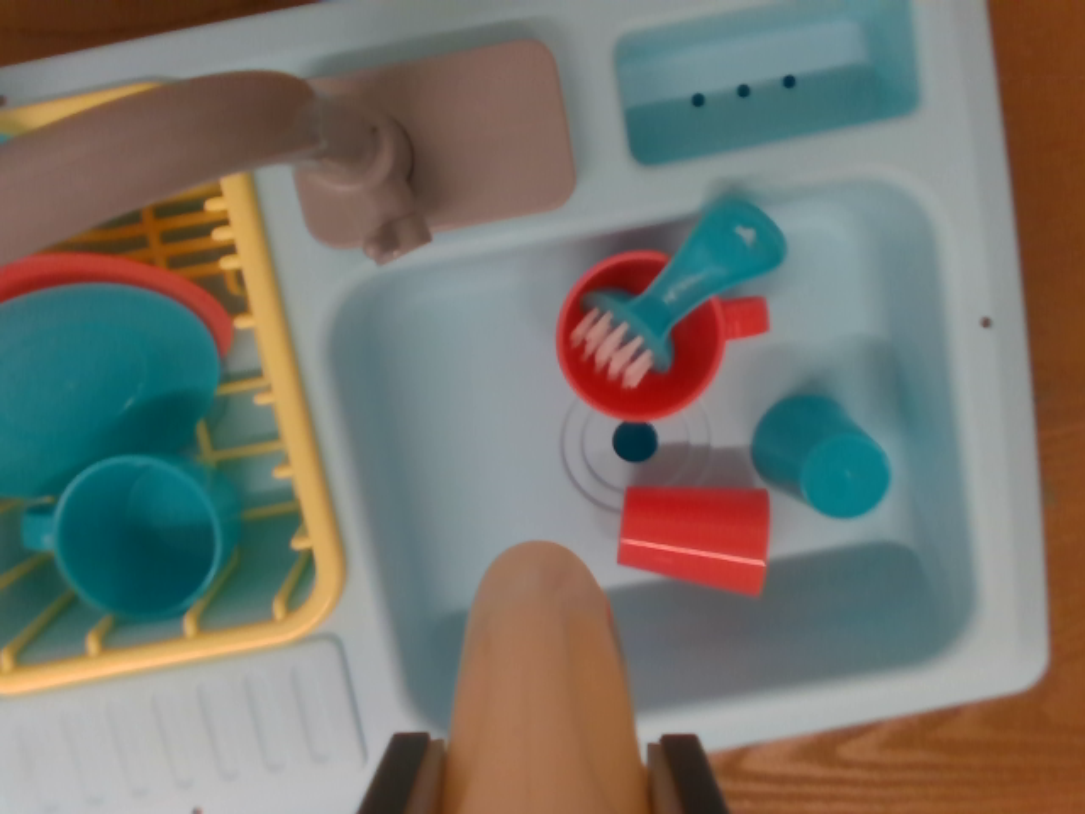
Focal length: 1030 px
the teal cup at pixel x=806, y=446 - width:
32 mm
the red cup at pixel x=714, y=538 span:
54 mm
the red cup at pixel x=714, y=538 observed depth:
376 mm
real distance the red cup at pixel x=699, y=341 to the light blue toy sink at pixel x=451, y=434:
103 mm
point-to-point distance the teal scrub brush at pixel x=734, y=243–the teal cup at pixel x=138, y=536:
246 mm
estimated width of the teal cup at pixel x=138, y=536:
59 mm
